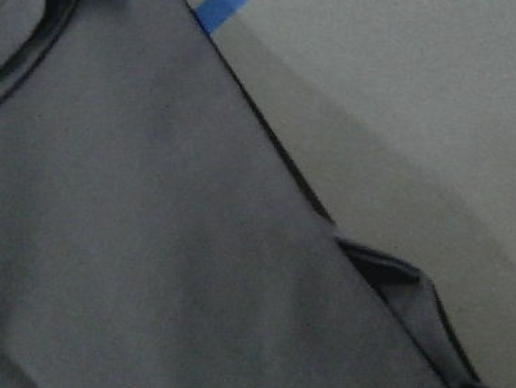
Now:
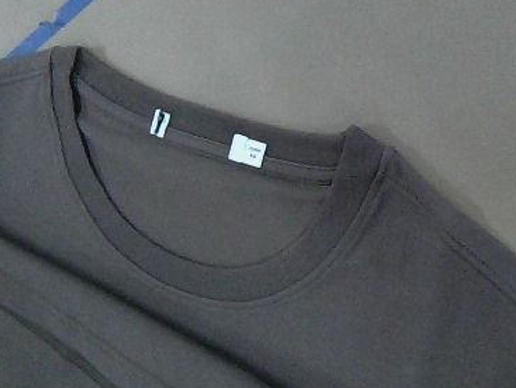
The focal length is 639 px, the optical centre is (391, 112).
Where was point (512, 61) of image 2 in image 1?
out of view
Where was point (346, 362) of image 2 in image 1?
out of view
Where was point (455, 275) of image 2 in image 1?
out of view
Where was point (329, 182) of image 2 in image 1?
out of view
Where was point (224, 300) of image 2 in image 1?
out of view
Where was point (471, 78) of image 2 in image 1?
out of view
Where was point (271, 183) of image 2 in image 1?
out of view
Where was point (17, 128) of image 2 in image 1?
out of view
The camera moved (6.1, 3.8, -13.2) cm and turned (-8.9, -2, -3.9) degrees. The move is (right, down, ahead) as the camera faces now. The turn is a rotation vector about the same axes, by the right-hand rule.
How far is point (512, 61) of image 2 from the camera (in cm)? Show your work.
Same point in image 1: out of view, so can't triangulate
Depth ≈ 27.0 cm
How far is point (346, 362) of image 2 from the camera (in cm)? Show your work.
Same point in image 1: out of view, so can't triangulate
Depth ≈ 30.3 cm
